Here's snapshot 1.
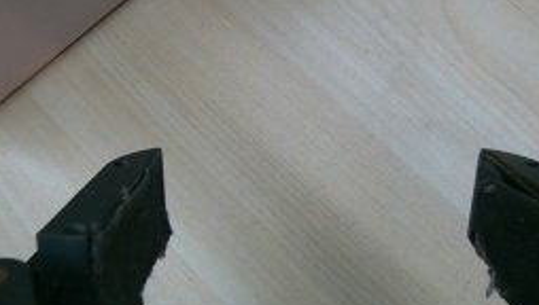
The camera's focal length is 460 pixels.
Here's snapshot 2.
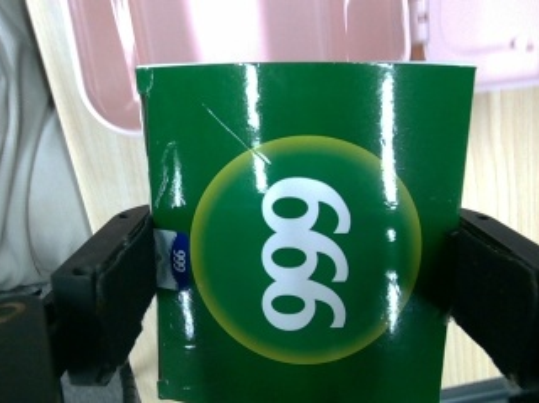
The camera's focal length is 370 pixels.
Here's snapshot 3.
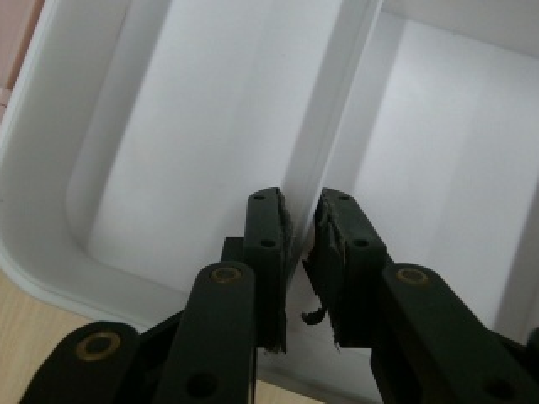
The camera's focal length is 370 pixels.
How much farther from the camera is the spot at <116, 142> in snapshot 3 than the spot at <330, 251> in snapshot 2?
98 millimetres
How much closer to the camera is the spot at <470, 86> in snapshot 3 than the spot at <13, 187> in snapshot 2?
181 millimetres
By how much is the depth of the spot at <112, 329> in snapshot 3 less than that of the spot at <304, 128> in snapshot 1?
112 millimetres
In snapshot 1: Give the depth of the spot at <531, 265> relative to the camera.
78 millimetres
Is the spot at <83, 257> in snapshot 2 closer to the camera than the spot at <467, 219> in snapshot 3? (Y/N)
Y
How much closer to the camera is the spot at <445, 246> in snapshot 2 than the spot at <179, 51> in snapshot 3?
96 millimetres
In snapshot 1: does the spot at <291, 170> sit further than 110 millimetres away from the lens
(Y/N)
Y
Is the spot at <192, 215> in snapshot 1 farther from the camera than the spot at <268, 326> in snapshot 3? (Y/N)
Y
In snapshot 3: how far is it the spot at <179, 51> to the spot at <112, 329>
144 millimetres
